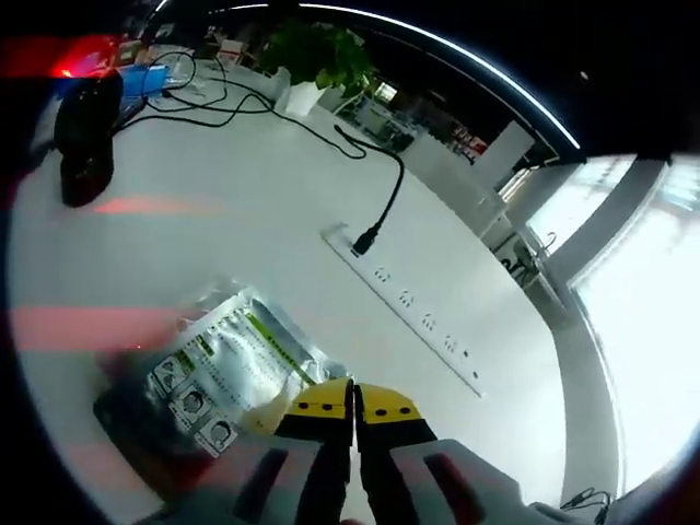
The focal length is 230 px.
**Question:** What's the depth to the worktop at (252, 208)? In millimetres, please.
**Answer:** Around 231 millimetres.

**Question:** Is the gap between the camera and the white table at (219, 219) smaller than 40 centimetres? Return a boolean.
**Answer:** True

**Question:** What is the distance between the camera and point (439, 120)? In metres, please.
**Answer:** Around 3.826 metres.

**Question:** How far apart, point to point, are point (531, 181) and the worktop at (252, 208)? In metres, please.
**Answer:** Around 5.248 metres.

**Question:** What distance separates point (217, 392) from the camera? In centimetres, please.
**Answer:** Around 9.9 centimetres.

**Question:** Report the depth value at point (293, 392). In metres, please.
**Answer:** Around 0.125 metres.

